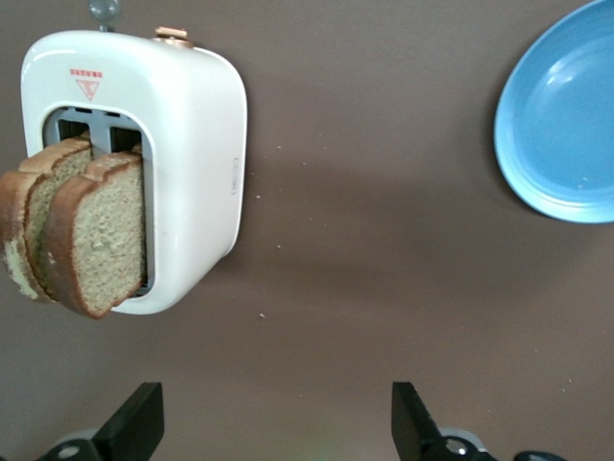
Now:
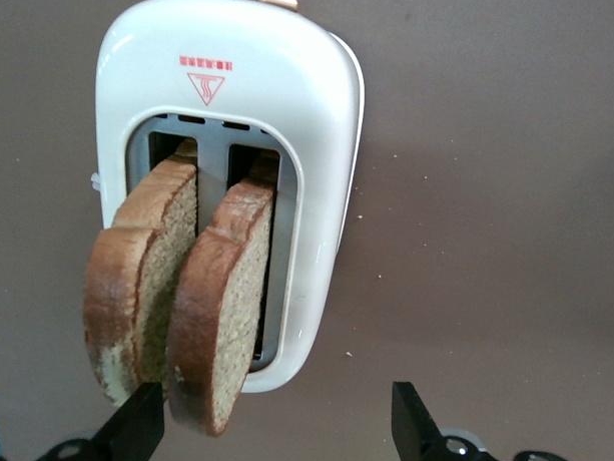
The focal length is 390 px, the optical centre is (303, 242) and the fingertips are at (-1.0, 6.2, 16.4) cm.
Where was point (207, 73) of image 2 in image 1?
[88, 80]
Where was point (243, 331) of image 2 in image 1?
[117, 251]
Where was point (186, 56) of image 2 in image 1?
[74, 69]
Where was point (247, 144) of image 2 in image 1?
[121, 127]
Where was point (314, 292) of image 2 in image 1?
[176, 230]
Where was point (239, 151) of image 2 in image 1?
[124, 135]
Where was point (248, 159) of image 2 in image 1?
[133, 141]
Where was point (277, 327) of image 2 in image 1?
[153, 259]
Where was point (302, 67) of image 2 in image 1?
[145, 74]
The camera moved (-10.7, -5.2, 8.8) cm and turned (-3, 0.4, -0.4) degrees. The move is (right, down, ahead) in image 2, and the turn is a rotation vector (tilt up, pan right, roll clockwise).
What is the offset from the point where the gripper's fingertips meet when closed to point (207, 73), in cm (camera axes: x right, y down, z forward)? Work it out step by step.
Same point in image 1: (88, 80)
Lens distortion: small
With the camera's turn undone = (88, 80) rotated by (3, -0.4, 0.4) degrees = (80, 53)
Shift in x = 80 - 207 = -127 px
Pixels from centre = 80 - 303 = -223 px
Depth = (focal length * move right - pixels from centre * move ahead) / shift = (390 * (-10.7) - (-223) * 8.8) / (-127) = (-4173 - (-1962.4)) / (-127) = -2210.6 / (-127) = 17.4 cm
Right of the camera = (x - centre x) * depth / focal length = (207 - 303) * 17.4 / 390 = -4.3 cm
Down from the camera = (y - centre y) * depth / focal length = (73 - 242) * 17.4 / 390 = -7.5 cm
From the fingertips = (right, down, depth) - fingertips = (-4.3, -7.5, 17.4) - (-1.0, 6.2, 16.4) = (-3.3, -13.7, 1.0) cm
Between the fingers? no
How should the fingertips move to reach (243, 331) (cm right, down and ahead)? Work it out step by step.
Same point in image 1: (117, 251)
Lens distortion: small
With the camera's turn undone = (117, 251) rotated by (3, -0.4, 0.4) degrees = (114, 229)
Shift in x = 114 - 243 = -129 px
Pixels from centre = 114 - 303 = -189 px
Depth = (focal length * move right - pixels from centre * move ahead) / shift = (390 * (-10.7) - (-189) * 8.8) / (-129) = (-4173 - (-1663.2)) / (-129) = -2509.8 / (-129) = 19.5 cm
Right of the camera = (x - centre x) * depth / focal length = (243 - 303) * 19.5 / 390 = -3.0 cm
Down from the camera = (y - centre y) * depth / focal length = (331 - 242) * 19.5 / 390 = 4.5 cm
From the fingertips = (right, down, depth) - fingertips = (-3.0, 4.5, 19.5) - (-1.0, 6.2, 16.4) = (-2.0, -1.7, 3.1) cm
Between the fingers? no
